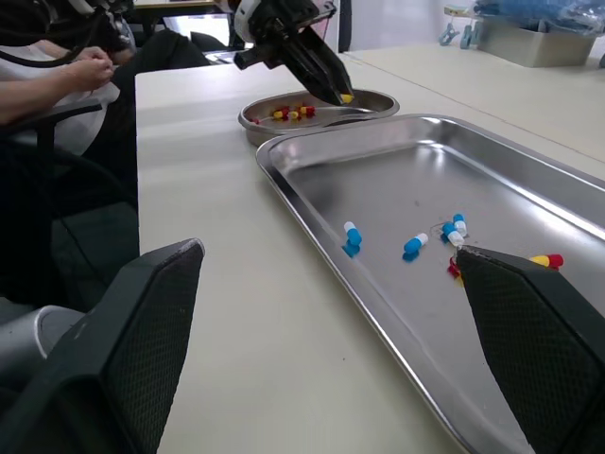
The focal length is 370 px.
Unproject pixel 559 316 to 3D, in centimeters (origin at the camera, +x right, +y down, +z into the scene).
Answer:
(4.6, 1.6, 6.4)

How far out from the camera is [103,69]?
81.3 cm

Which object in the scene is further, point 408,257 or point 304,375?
point 408,257

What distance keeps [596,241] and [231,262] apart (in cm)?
23.4

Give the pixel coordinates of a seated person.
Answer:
(66, 71)

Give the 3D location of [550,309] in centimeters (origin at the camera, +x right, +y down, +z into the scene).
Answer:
(4.6, 1.5, 6.6)

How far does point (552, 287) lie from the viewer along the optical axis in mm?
71

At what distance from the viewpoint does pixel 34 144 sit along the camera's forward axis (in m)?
0.819

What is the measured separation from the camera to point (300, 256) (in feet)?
0.747

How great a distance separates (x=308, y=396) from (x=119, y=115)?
0.980 metres

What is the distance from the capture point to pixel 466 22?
716 mm

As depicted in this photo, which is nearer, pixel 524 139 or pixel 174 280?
pixel 174 280

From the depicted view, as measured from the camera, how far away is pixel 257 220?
26.2cm

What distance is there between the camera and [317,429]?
142mm

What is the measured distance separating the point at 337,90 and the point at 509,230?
0.676 feet

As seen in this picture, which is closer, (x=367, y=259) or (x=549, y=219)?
(x=367, y=259)

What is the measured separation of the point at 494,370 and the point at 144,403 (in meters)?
0.075

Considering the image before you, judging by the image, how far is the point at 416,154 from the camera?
0.341 m
